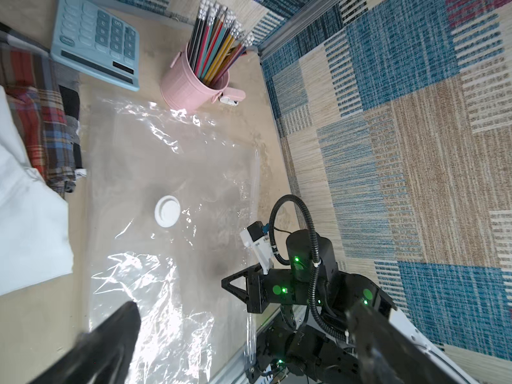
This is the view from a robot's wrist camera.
1. What distance lies between the plaid shirt at (22,70) and the tips of the gripper in inches?
Approx. 14.8 inches
